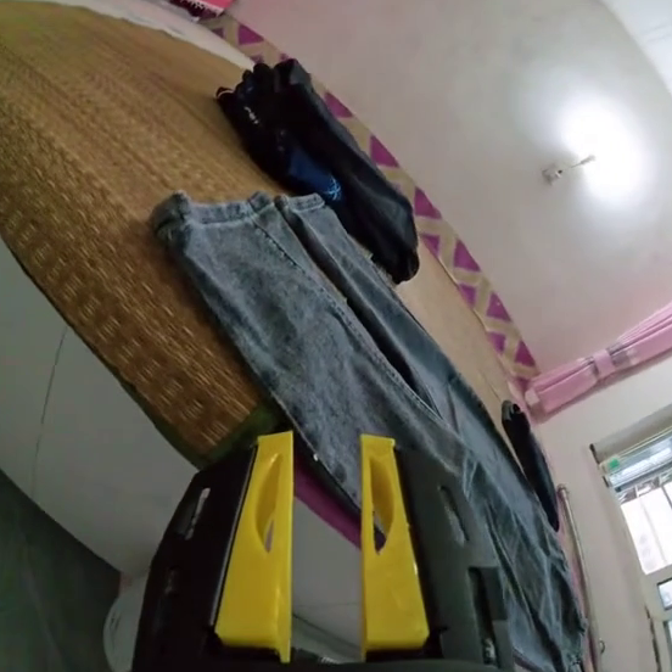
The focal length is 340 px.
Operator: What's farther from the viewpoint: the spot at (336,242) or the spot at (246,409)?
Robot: The spot at (336,242).
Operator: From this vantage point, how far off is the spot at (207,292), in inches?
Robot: 7.3 inches.
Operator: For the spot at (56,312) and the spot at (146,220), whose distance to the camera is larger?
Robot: The spot at (146,220).
